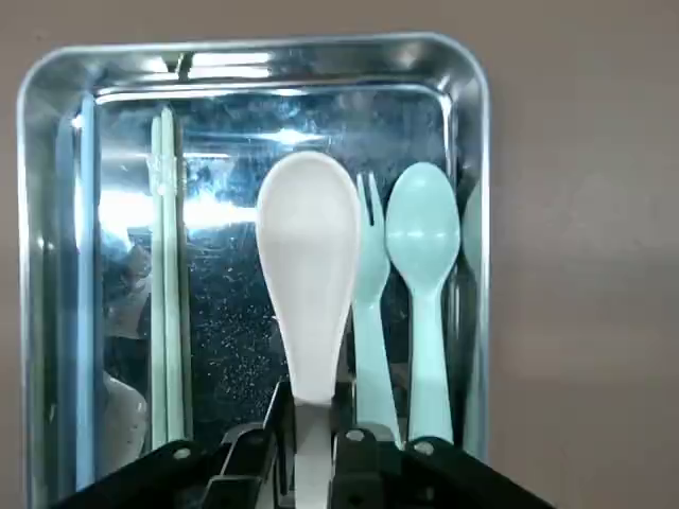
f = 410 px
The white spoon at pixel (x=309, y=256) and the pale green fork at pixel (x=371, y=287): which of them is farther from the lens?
pale green fork
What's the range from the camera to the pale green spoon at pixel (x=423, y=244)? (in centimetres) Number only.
17.7
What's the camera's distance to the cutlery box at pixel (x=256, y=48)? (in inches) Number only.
6.9
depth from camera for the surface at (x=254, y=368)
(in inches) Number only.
7.7
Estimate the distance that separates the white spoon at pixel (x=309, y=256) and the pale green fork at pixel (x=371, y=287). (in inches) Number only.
1.8
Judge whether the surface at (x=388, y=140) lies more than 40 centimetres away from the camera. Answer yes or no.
no
